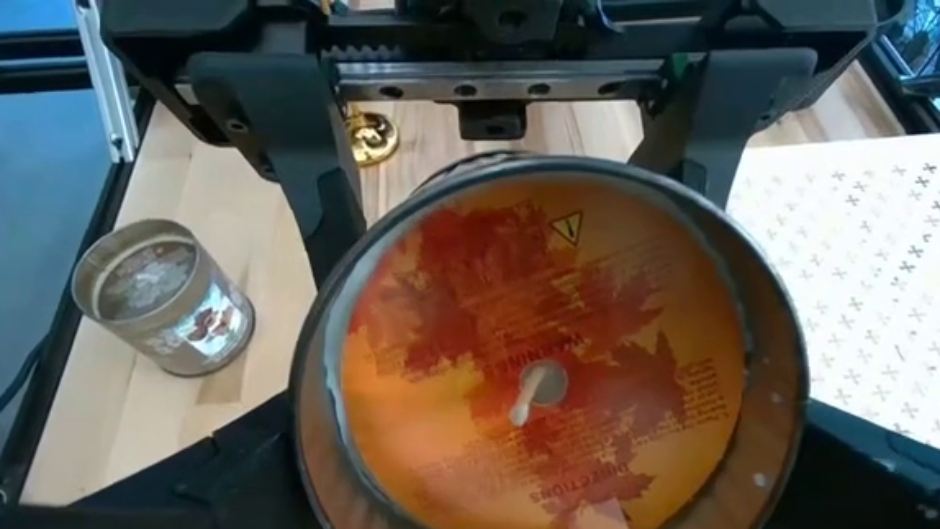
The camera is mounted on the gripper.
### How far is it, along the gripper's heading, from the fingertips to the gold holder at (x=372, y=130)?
Around 16.5 in to go.

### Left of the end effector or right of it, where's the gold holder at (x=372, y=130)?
Left, as far as I can tell.

